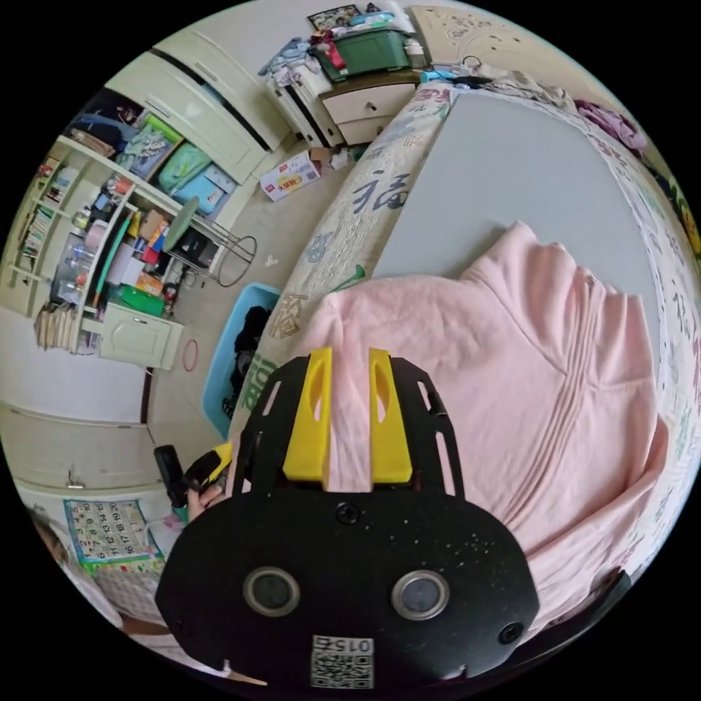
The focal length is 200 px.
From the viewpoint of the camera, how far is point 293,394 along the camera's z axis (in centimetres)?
8.7

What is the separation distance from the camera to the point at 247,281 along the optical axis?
1157mm

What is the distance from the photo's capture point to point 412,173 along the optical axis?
9.52 inches

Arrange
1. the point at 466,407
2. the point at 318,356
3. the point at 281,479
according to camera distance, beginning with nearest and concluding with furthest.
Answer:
the point at 281,479, the point at 318,356, the point at 466,407

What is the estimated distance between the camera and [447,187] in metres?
0.20

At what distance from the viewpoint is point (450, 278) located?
0.607ft

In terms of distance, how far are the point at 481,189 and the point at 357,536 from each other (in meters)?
0.35

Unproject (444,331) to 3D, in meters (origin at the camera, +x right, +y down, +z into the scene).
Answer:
(0.085, -0.019, 0.170)

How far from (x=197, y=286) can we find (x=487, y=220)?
79.74 inches

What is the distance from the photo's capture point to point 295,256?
3.345 ft

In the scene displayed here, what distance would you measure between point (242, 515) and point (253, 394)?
0.29 meters

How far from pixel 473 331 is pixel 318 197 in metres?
1.34

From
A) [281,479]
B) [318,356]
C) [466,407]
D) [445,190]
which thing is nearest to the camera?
[281,479]

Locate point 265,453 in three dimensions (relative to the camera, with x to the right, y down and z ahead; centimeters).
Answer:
(-3.0, 3.5, 6.3)

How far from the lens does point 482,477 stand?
132 millimetres

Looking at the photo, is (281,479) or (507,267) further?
(507,267)

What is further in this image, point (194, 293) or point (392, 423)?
point (194, 293)

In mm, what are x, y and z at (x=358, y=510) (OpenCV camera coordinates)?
(2, 42, 44)

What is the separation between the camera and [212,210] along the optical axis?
129.4 cm

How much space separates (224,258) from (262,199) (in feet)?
1.92

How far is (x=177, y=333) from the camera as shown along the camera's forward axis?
1.38 meters

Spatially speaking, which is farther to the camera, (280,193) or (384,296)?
(280,193)

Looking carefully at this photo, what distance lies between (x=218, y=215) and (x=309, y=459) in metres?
2.02
